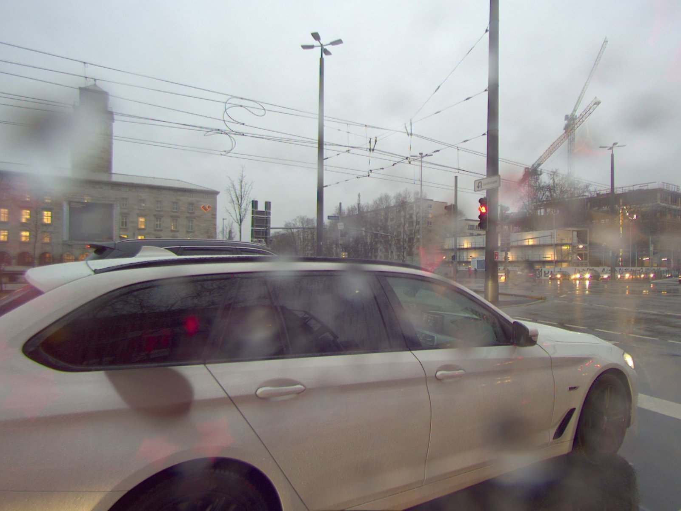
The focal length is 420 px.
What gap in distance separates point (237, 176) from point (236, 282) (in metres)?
21.2

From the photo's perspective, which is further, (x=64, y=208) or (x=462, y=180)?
(x=64, y=208)

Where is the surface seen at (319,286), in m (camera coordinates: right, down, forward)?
(-0.11, 0.16, 2.28)

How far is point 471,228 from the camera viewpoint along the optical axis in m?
15.1

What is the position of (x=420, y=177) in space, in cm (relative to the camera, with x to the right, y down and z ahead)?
(292, -271, 1510)

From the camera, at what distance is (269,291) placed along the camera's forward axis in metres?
2.18

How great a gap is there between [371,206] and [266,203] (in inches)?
861

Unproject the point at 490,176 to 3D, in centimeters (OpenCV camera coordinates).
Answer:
(521, -265, 1430)

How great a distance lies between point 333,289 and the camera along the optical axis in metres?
2.31

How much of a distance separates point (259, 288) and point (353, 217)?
70.6 feet

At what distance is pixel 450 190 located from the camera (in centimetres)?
1496

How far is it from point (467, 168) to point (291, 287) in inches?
543

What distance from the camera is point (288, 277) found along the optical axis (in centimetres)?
219

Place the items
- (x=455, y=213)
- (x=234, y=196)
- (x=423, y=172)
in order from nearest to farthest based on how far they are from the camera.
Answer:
(x=423, y=172) < (x=455, y=213) < (x=234, y=196)

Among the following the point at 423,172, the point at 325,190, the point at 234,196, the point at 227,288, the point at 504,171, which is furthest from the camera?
the point at 325,190

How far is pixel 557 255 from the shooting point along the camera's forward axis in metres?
73.3

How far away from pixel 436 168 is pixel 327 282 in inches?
533

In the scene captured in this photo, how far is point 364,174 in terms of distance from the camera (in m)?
23.3

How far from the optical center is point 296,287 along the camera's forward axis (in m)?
2.23

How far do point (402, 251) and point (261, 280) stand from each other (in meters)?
53.5

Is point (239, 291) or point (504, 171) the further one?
point (504, 171)

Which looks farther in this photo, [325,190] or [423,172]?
[325,190]

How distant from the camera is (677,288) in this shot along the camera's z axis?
35597 mm
